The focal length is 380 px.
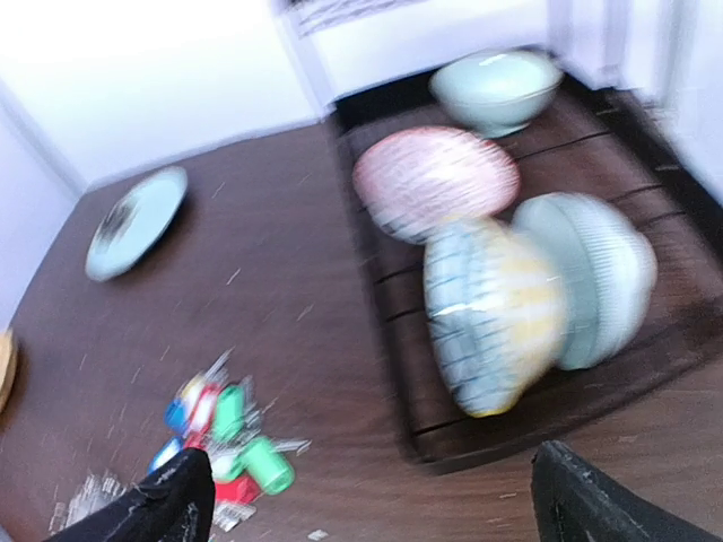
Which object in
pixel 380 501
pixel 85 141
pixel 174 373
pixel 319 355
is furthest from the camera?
pixel 85 141

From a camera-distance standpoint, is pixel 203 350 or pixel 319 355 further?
pixel 203 350

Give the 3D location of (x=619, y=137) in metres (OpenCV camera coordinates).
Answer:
(0.255, -0.132, 0.314)

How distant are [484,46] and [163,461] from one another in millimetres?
588

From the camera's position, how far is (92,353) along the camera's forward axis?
15.71 inches

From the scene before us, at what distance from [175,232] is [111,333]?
16.6 cm

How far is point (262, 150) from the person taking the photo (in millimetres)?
546

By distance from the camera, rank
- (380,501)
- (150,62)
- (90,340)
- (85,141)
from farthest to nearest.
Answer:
(85,141)
(150,62)
(90,340)
(380,501)

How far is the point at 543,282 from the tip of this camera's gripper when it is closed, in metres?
0.138

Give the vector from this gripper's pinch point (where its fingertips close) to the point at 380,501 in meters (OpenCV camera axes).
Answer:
(0.008, 0.106, 0.139)

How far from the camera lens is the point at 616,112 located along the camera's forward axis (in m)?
0.304

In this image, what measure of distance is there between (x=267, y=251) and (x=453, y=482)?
0.972ft

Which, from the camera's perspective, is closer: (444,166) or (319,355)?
(444,166)

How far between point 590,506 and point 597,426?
0.198 m

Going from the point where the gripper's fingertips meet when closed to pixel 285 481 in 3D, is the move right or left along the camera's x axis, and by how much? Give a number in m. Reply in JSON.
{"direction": "left", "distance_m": 0.063}

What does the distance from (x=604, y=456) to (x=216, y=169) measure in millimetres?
601

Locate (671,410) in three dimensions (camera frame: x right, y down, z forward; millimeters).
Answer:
(218, 102, 201)

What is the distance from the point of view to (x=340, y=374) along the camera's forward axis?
29.9cm

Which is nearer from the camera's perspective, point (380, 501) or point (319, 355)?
point (380, 501)

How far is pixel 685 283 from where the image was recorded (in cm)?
24.1

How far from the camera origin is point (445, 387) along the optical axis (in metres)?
0.266

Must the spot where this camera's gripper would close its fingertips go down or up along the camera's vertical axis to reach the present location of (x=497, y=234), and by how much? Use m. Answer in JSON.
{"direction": "up", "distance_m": 0.073}

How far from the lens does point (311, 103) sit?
53.3cm

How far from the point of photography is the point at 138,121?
0.584 meters

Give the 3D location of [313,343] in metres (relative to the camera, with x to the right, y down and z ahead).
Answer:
(-0.045, 0.065, 0.323)

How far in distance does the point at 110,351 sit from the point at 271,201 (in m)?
0.279

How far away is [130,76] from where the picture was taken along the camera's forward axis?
50.9 cm
